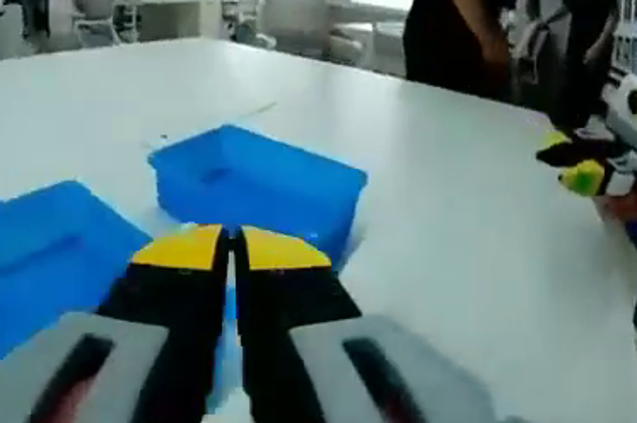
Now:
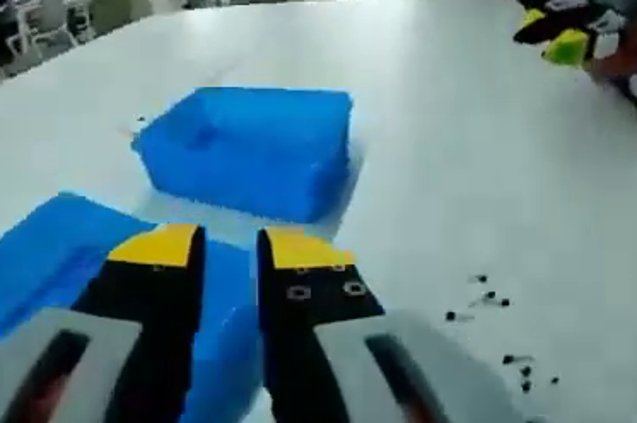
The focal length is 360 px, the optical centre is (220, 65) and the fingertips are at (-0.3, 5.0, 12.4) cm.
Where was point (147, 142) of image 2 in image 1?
[164, 161]
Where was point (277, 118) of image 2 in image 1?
[292, 176]
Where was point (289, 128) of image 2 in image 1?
[300, 189]
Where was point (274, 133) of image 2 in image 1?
[285, 189]
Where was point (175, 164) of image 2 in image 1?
[184, 189]
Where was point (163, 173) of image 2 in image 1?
[170, 194]
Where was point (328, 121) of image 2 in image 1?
[339, 193]
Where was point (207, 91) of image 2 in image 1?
[232, 130]
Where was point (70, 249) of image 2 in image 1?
[64, 233]
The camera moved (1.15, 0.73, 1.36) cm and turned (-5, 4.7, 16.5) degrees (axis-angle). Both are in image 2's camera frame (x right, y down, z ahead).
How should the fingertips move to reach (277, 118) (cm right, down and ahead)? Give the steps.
Match in image 1: (292, 176)
Lens distortion: small
With the camera's turn undone = (292, 176) rotated by (5, -4.7, -16.5) degrees = (284, 122)
Parallax in x = 284 − 277 = 7 px, too small to triangulate
Depth by eye ≈ 35.1 cm
Right of the camera = (x − centre x) × depth / focal length = (277 − 220) × 35.1 / 360 = 5.6 cm
Down from the camera = (y − centre y) × depth / focal length = (118 − 65) × 35.1 / 360 = 5.2 cm
From the fingertips = (right, down, depth) − fingertips = (5.6, 5.2, 35.1) − (-0.3, 5.0, 12.4) = (5.9, 0.2, 22.7) cm
Is that point where the fingertips would close? no
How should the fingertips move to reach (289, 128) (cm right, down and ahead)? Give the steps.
Match in image 1: (300, 189)
Lens distortion: small
With the camera's turn undone = (300, 189) rotated by (5, -4.7, -16.5) degrees = (294, 131)
Parallax in x = 294 − 289 = 5 px, too small to triangulate
Depth by eye ≈ 34.5 cm
Right of the camera ≈ 6.8 cm
Down from the camera ≈ 6.2 cm
From the fingertips = (right, down, depth) − fingertips = (6.8, 6.2, 34.5) − (-0.3, 5.0, 12.4) = (7.1, 1.2, 22.1) cm
Is that point where the fingertips would close? no
